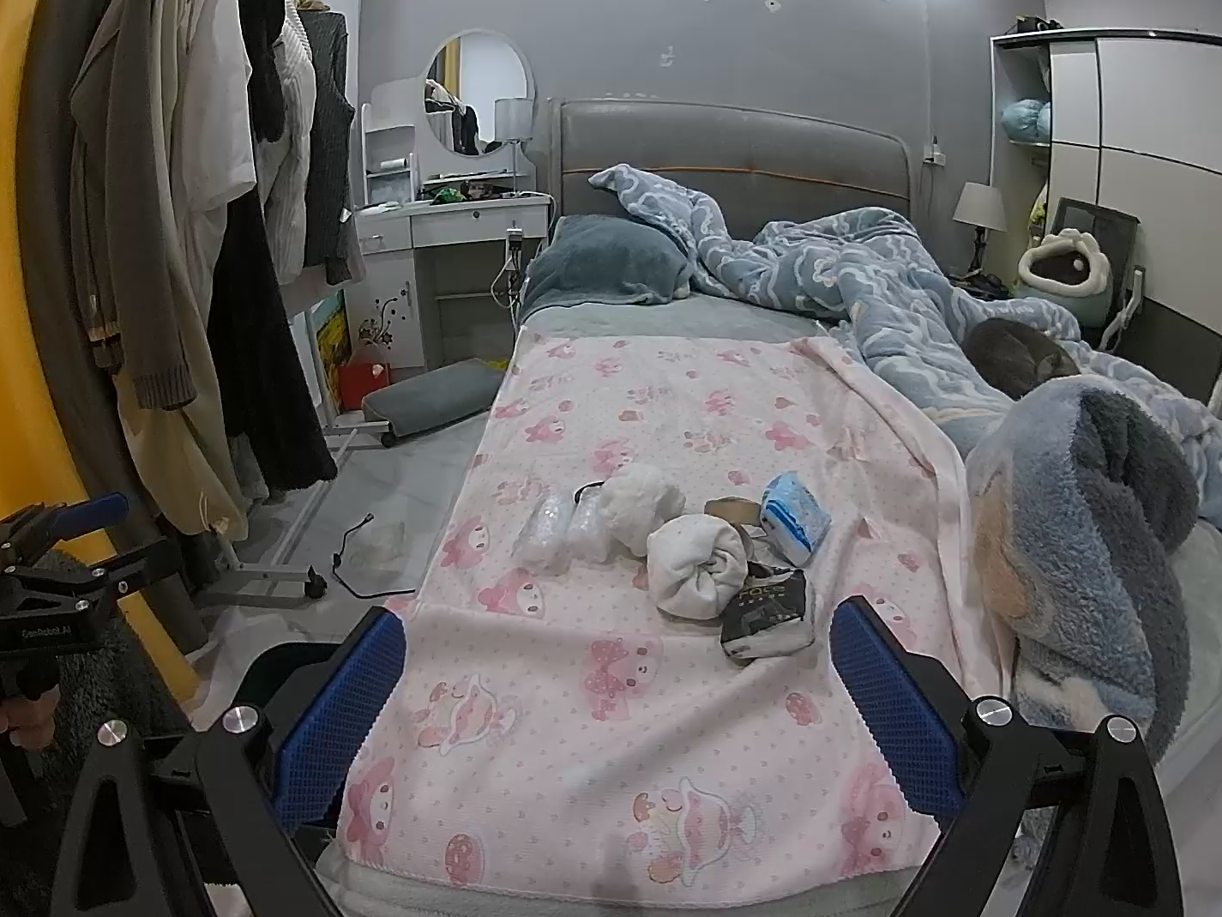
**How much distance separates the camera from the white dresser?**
The depth is 161.3 cm.

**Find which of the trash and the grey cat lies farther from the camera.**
That's the grey cat.

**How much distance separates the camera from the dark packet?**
That's 29.2 cm.

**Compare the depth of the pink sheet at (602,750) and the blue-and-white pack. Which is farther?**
The blue-and-white pack is farther.

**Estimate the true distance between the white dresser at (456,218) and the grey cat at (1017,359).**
roughly 166.1 cm

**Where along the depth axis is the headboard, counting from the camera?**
About 172.1 cm from the camera.

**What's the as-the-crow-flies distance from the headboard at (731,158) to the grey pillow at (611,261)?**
92.8 cm

